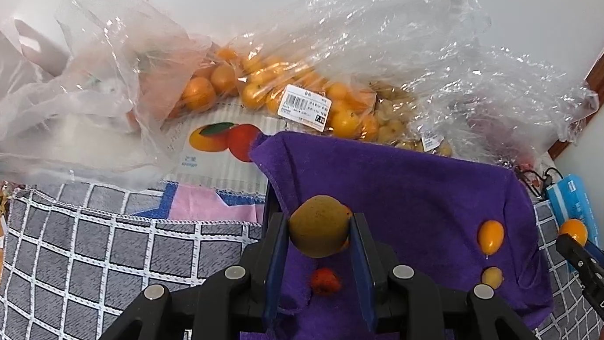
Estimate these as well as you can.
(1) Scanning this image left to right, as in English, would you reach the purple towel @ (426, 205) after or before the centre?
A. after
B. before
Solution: A
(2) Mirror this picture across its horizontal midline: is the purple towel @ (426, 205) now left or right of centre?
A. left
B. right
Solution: B
